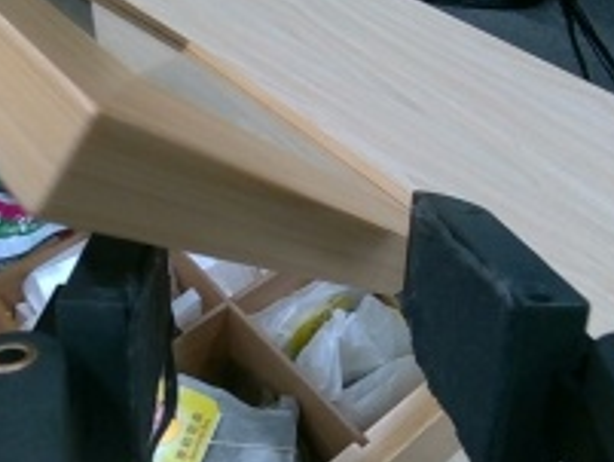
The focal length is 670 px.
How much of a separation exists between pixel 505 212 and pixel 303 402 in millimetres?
209

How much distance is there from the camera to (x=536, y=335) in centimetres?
7.3

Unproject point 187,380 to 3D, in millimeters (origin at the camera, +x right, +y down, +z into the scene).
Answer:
(-44, 54, 241)

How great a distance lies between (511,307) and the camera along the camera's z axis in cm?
7.3

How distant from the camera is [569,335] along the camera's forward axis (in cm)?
7.4

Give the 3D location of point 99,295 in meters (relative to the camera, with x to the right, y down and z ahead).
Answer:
(-0.022, 0.007, 0.070)

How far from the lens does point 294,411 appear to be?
23.7cm

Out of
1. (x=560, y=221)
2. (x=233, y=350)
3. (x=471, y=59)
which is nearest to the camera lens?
(x=233, y=350)

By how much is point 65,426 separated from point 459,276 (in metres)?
0.049

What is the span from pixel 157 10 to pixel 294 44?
0.124m

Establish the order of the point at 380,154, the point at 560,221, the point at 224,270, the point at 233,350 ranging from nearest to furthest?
the point at 233,350 < the point at 224,270 < the point at 560,221 < the point at 380,154

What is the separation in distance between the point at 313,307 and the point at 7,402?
0.696 feet

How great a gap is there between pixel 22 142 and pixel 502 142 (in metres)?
0.411

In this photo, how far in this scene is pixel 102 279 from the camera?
7.3 cm

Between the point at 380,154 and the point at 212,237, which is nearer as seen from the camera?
the point at 212,237

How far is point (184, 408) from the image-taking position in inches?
9.18

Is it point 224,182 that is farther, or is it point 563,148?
point 563,148

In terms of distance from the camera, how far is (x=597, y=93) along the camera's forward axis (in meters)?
0.481

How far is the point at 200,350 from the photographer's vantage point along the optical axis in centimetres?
25.1

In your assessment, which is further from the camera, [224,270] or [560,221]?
[560,221]

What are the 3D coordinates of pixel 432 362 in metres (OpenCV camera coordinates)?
(0.016, 0.017, 0.092)

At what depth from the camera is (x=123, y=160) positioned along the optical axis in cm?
6.3
